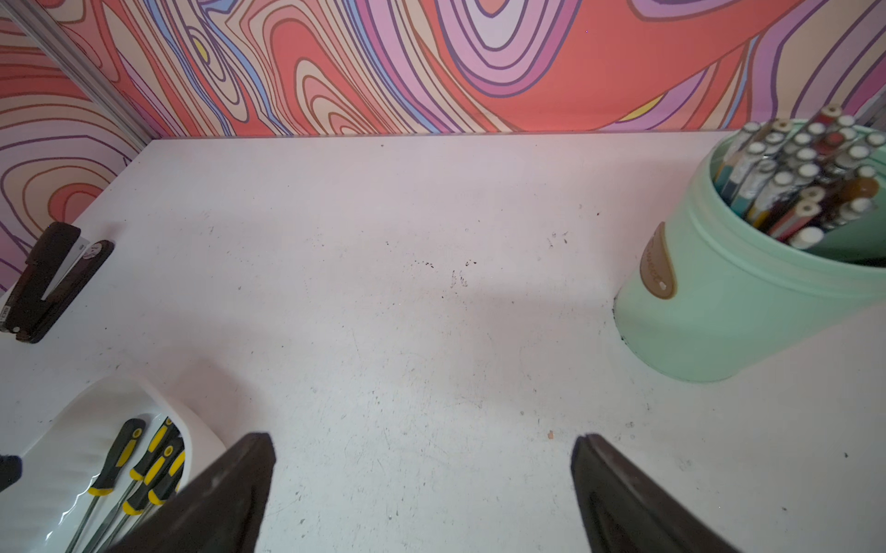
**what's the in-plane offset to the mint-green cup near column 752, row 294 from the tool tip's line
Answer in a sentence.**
The move is 177 millimeters right and 3 millimeters up.

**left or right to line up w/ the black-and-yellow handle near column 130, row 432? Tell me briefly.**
Should be left.

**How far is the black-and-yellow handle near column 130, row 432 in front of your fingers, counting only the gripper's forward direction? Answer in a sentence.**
I'd say 149 millimeters.

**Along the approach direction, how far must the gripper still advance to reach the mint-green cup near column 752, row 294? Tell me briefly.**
87 millimeters or so.

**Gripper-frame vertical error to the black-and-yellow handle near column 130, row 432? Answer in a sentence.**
In gripper coordinates, the vertical correction needed to align with the black-and-yellow handle near column 130, row 432 is 185 millimeters down.

